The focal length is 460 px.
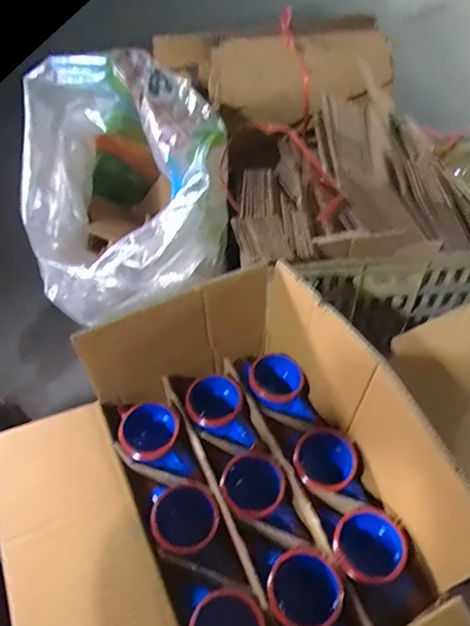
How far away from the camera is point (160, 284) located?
0.833 m

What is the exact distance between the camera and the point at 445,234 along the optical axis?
0.732 m

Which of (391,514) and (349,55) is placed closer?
(391,514)

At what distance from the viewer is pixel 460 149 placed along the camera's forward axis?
0.956m

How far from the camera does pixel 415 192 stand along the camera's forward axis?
2.123 feet

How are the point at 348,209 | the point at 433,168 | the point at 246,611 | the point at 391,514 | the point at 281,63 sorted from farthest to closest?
the point at 281,63
the point at 348,209
the point at 433,168
the point at 391,514
the point at 246,611

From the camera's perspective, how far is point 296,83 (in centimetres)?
96.4

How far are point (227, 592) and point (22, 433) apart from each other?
12.81 inches

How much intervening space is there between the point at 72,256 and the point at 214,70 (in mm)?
465

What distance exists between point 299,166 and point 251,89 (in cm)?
29.5

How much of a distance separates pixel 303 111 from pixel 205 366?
61.3 cm

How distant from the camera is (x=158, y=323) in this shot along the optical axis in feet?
1.992

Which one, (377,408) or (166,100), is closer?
(377,408)

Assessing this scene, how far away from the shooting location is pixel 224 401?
2.327ft

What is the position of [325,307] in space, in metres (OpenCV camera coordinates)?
(0.111, -0.007, 0.565)

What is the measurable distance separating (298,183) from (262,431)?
0.400 m

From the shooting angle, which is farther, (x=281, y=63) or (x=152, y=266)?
(x=281, y=63)

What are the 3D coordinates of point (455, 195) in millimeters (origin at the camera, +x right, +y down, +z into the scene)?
(324, -173, 678)

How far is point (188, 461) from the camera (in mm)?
625

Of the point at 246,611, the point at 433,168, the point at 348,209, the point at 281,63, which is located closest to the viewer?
the point at 246,611

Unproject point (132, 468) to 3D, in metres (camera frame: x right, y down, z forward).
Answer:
(-0.135, 0.204, 0.605)

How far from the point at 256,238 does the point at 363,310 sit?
302 mm

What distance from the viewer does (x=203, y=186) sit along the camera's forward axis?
716 mm
